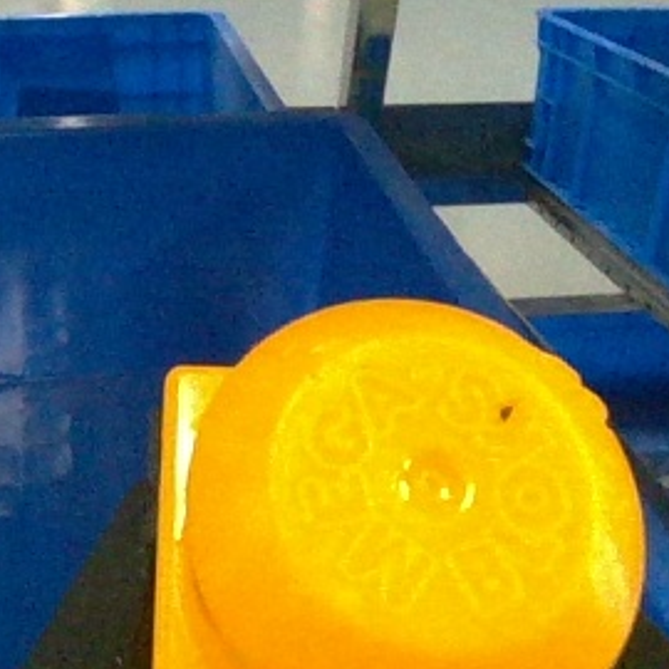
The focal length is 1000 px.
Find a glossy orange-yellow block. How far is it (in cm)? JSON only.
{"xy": [397, 590], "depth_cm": 6.1}
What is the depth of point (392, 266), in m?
0.48
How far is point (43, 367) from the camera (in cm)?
63.0
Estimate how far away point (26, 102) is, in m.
0.97
